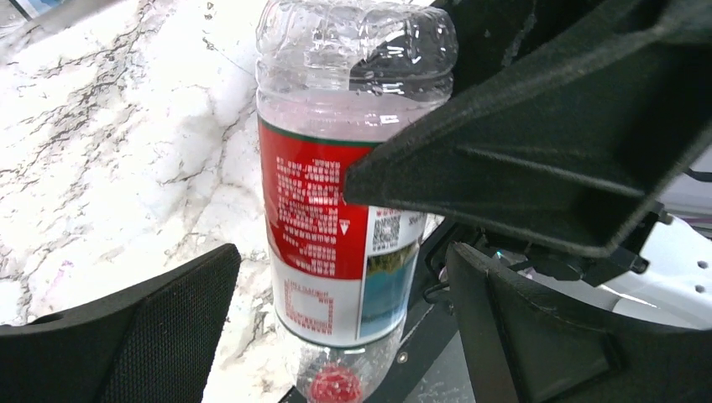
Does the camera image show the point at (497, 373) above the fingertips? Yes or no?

no

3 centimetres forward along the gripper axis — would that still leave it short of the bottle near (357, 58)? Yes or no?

no

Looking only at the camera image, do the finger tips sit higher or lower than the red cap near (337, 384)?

higher

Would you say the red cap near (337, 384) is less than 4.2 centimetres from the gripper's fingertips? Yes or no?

no

